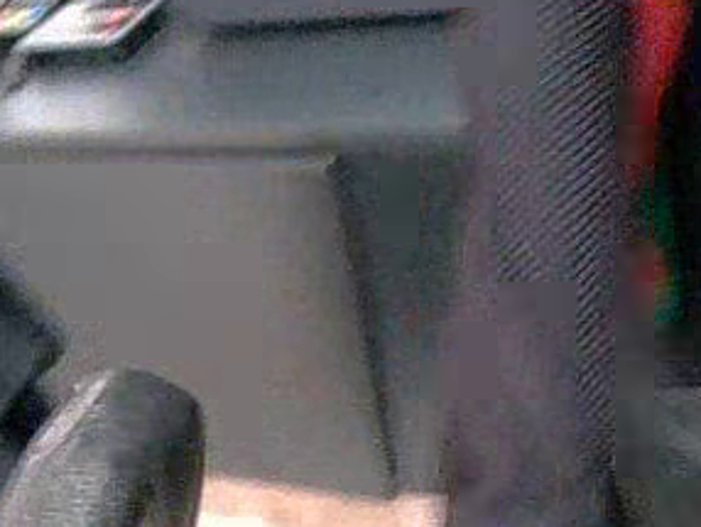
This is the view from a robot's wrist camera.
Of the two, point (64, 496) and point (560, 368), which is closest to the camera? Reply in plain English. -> The closer one is point (64, 496).
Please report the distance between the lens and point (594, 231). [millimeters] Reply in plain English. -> Roughly 95 millimeters.
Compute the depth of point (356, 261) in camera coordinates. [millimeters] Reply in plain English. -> Around 702 millimeters.
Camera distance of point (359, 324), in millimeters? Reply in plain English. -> Approximately 732 millimeters.
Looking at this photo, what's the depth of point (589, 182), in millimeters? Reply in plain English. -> Roughly 95 millimeters.
